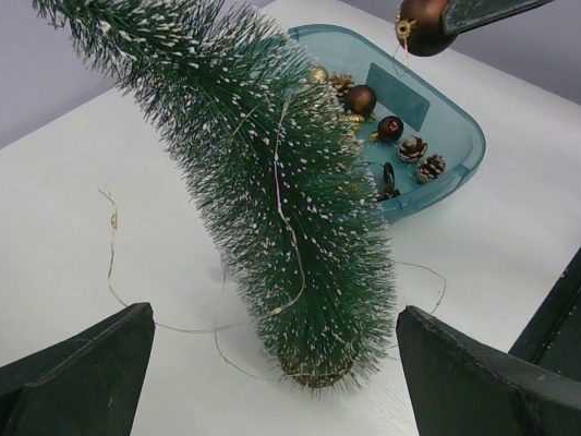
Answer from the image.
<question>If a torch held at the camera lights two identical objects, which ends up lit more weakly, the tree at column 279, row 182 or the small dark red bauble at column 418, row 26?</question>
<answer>The small dark red bauble.</answer>
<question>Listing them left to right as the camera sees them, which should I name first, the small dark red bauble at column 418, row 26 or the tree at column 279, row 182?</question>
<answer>The tree.</answer>
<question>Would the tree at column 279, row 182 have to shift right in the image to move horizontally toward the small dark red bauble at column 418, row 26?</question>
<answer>Yes.</answer>
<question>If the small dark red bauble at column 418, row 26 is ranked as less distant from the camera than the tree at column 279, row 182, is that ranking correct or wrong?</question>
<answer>Wrong.</answer>
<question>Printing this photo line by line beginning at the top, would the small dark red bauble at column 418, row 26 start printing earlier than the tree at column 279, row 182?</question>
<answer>Yes.</answer>
